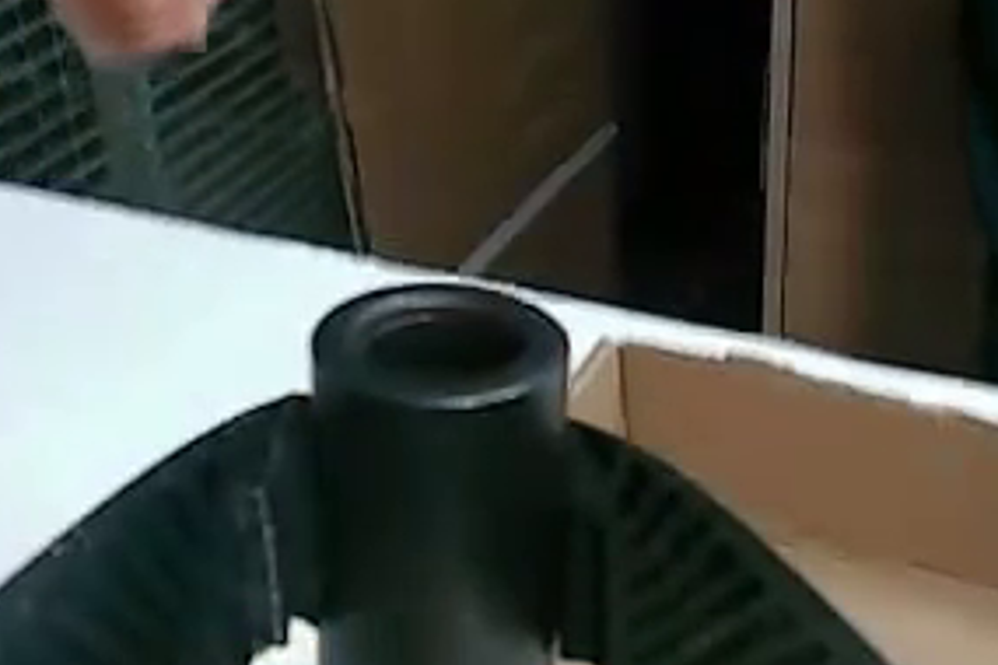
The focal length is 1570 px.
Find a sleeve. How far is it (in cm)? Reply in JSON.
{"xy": [439, 547], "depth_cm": 12.7}
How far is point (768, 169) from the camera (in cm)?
147.8
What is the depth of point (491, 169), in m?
1.625
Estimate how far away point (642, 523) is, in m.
0.121
